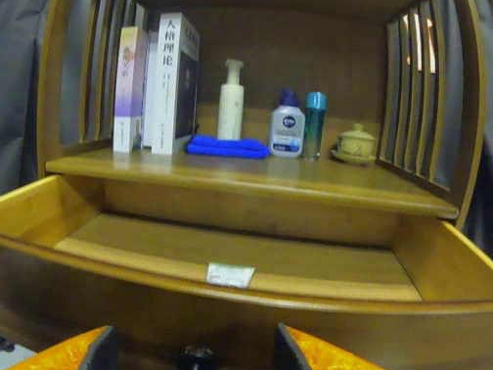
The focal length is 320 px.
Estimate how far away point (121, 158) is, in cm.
44.5
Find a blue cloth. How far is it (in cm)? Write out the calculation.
Location: (201, 146)
Edge pixels: (188, 143), (267, 150)
Size in the image = √((267 − 188)² + (150 − 143)²) = 79 px
Real size ≈ 13.0 cm
Distance from the camera = focal length × real size / size in the image = 320 × 13.0 / 79 = 52.7 cm
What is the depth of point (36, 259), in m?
0.17
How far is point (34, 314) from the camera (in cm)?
19.5
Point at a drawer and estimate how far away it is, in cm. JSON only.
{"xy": [63, 265], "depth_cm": 16.6}
